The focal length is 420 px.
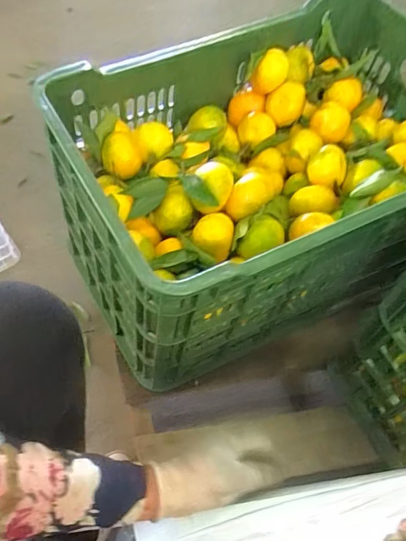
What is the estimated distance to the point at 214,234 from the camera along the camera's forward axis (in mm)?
538

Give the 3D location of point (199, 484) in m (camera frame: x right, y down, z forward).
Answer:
(-0.003, 0.190, 0.334)

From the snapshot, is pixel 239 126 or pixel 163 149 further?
pixel 239 126

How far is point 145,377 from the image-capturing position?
24.62 inches

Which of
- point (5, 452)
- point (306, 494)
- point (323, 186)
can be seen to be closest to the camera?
point (5, 452)

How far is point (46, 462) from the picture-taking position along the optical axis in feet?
0.961

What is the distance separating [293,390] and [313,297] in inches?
8.85

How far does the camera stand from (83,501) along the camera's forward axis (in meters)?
0.293

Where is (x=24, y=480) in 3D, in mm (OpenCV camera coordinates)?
(-137, 162, 272)

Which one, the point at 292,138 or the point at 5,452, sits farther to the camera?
the point at 292,138

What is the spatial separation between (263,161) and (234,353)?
0.977ft

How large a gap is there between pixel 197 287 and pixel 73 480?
212 millimetres

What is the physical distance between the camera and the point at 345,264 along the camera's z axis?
2.082 ft

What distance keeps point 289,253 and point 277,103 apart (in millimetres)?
353

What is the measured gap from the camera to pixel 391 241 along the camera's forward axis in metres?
0.649

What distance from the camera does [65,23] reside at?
167.6 cm

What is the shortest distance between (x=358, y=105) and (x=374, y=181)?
0.665 feet

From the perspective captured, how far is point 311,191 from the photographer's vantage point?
0.626 metres

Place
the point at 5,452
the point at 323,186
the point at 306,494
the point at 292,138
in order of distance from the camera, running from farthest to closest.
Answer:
the point at 292,138, the point at 323,186, the point at 306,494, the point at 5,452

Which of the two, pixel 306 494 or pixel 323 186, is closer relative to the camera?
pixel 306 494

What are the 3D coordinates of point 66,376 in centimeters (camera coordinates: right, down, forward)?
(-12.7, 10.1, 35.5)

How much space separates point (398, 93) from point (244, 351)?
454 mm

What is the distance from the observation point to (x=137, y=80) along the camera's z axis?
2.165ft
